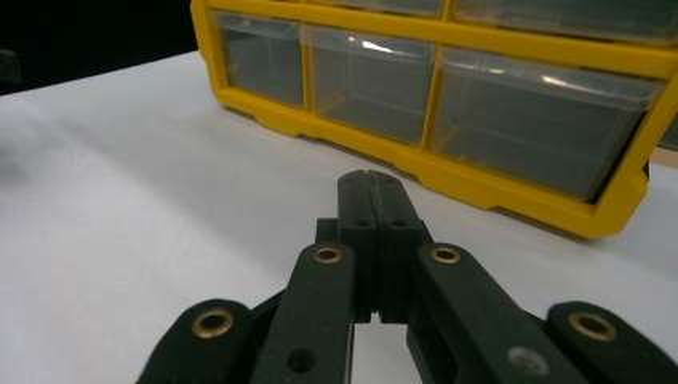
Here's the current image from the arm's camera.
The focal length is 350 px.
Check whether the distance from the camera to the surface at (437,87) exceeds 12 cm. yes
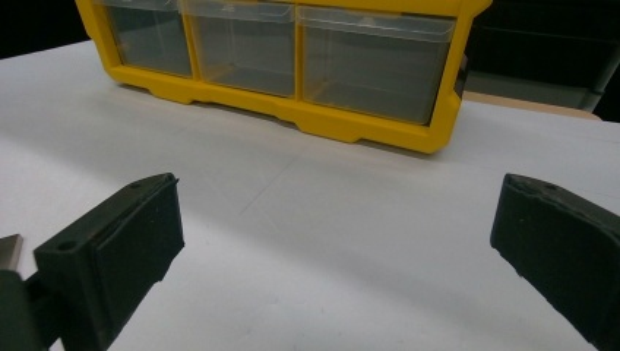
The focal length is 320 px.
Check whether the distance from the camera to the surface at (139,310) exceeds 30 cm. no
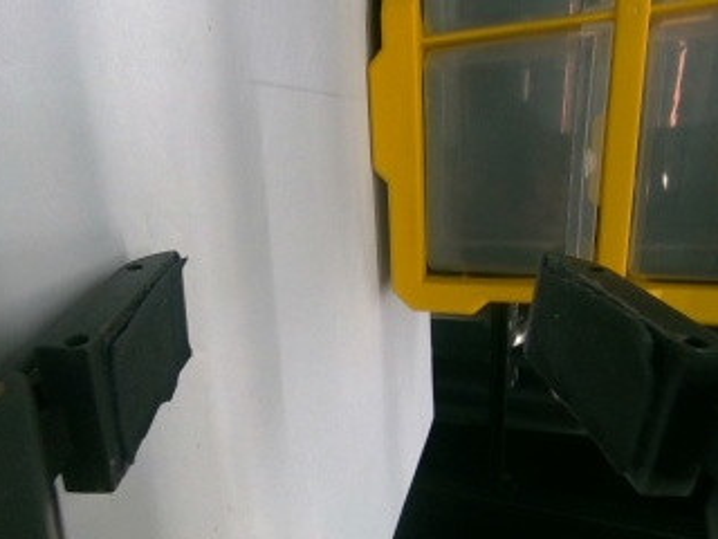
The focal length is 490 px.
Check whether the distance from the camera to the surface at (488,72) exceeds 60 cm. no
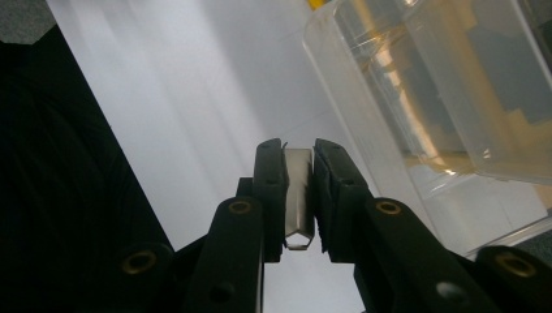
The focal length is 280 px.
Check whether the distance from the camera to the surface at (525,239) exceeds 70 cm. no
